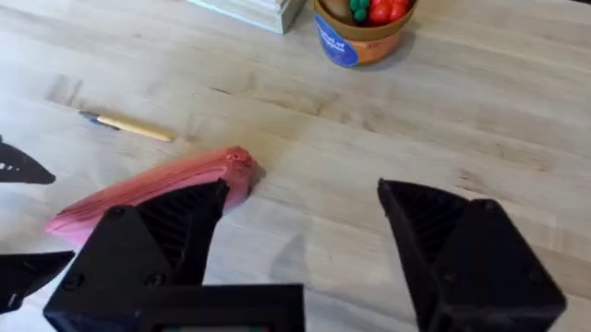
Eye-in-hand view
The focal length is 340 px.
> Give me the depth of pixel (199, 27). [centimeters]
54.4 cm.
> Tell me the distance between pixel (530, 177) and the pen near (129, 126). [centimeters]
Somewhere around 55.2 cm.
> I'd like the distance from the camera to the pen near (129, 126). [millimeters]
481 mm or so.
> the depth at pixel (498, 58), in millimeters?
The camera is 509 mm from pixel (498, 58).
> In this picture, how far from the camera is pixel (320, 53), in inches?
That's 20.5 in.
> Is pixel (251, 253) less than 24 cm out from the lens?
No
